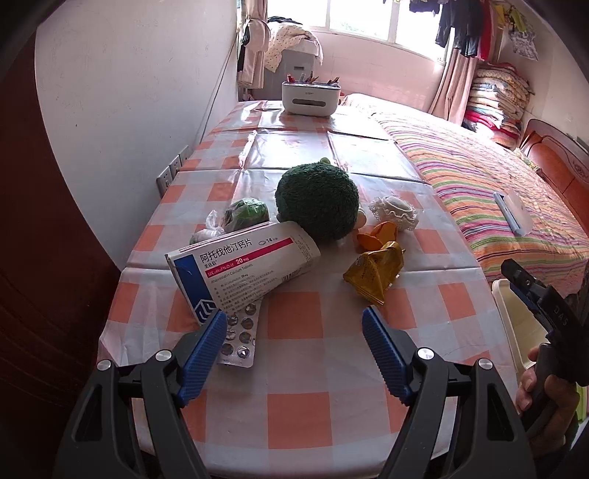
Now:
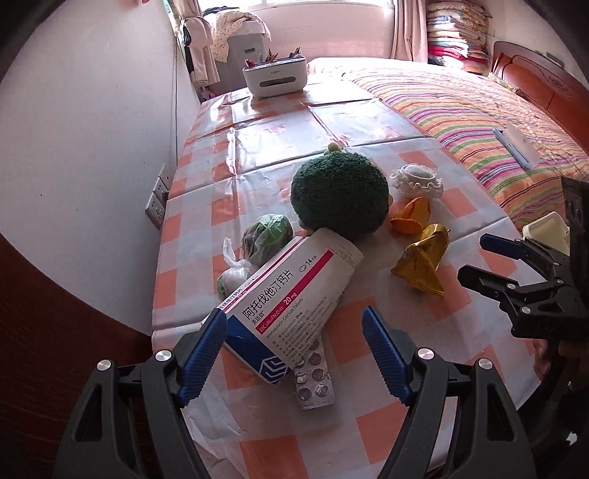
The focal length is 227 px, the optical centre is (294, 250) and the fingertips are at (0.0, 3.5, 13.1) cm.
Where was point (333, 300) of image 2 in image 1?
[278, 276]
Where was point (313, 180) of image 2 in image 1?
[295, 179]
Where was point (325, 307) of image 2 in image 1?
[269, 279]
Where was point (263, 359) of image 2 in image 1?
[201, 298]
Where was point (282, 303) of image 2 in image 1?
[234, 261]
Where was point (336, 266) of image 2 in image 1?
[292, 252]
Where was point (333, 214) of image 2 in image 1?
[306, 213]
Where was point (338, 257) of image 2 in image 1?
[296, 246]
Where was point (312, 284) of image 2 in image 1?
[265, 257]
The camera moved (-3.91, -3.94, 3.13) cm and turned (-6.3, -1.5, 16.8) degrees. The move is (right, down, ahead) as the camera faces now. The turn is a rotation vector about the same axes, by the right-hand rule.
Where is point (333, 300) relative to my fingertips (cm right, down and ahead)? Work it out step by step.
Match in image 1: (278, 276)
Lens distortion: small
Corrected for the turn = (278, 276) rotated by (6.3, 1.5, -16.8) degrees = (288, 254)
Disparity in y = 254 − 300 = -46 px
Pixels from centre = 254 − 250 = 4 px
Depth = (focal length × move down − pixels from centre × move ahead) / disparity = (227 × (-3.94) − 4 × 3.13) / (-46) = (-894.38 − 12.52) / (-46) = -906.9 / (-46) = 19.7 cm
Right of the camera = (x − centre x) × depth / focal length = (333 − 294) × 19.7 / 227 = 3.4 cm
Down from the camera = (y − centre y) × depth / focal length = (300 − 250) × 19.7 / 227 = 4.3 cm
From the fingertips = (right, down, depth) − fingertips = (3.4, 4.3, 19.7) − (0.0, 3.5, 13.1) = (3.4, 0.8, 6.6) cm
Between the fingers? no
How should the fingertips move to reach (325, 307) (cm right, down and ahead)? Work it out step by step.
Match in image 1: (269, 279)
Lens distortion: small
Corrected for the turn = (269, 279) rotated by (6.3, 1.5, -16.8) degrees = (281, 259)
Disparity in y = 259 − 307 = -48 px
Pixels from centre = 259 − 250 = 9 px
Depth = (focal length × move down − pixels from centre × move ahead) / disparity = (227 × (-3.94) − 9 × 3.13) / (-48) = (-894.38 − 28.17) / (-48) = -922.55 / (-48) = 19.2 cm
Right of the camera ≈ 2.7 cm
Down from the camera ≈ 5.0 cm
From the fingertips = (right, down, depth) − fingertips = (2.7, 5.0, 19.2) − (0.0, 3.5, 13.1) = (2.7, 1.5, 6.1) cm
Between the fingers? no
